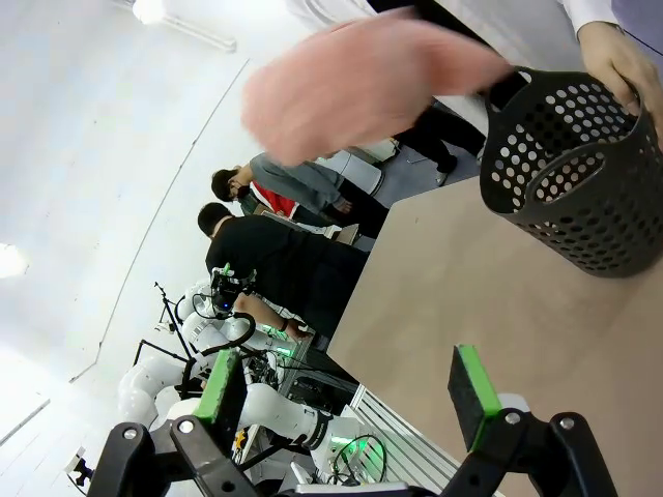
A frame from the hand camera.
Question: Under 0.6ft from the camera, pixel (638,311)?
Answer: no

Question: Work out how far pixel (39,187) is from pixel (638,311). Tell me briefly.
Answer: Best guess: 14.4ft.

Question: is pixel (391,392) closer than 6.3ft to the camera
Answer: yes

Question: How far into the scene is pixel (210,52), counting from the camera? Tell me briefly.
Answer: Around 11.5ft.

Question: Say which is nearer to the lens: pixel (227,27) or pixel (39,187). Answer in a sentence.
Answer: The nearer one is pixel (39,187).

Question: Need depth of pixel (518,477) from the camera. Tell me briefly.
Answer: Roughly 1.3ft from the viewpoint.

